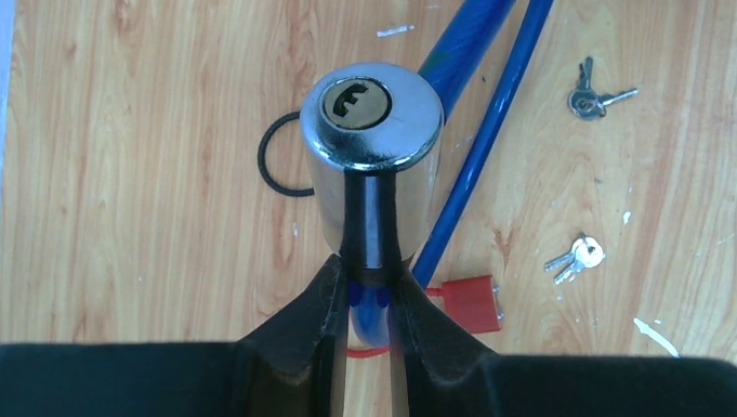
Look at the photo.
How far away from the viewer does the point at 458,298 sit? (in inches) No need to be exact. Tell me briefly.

The z-distance from the camera to the point at 458,298 is 11in.

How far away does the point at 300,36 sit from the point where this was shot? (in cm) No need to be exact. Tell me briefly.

The range from the camera to the point at 300,36 is 34cm.

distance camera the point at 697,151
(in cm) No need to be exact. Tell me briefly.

From the lens, the point at 697,151 is about 25cm away.

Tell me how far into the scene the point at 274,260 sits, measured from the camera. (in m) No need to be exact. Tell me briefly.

The range from the camera to the point at 274,260 is 0.36m.

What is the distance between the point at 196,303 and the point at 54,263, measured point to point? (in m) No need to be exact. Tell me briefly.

A string stretched from the point at 196,303 to the point at 54,263 would measure 0.18m.

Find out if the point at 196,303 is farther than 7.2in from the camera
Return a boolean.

true

